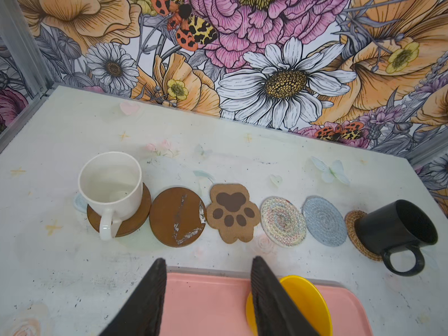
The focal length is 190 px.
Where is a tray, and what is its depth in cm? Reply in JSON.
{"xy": [203, 302], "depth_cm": 30.1}
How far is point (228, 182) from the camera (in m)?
0.44
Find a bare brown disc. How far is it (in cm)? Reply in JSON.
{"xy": [172, 215], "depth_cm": 35.9}
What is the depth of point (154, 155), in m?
0.44
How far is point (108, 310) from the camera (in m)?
0.28
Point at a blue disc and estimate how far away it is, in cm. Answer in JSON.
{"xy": [324, 221], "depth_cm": 43.0}
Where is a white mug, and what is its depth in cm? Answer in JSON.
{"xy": [110, 180], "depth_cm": 31.9}
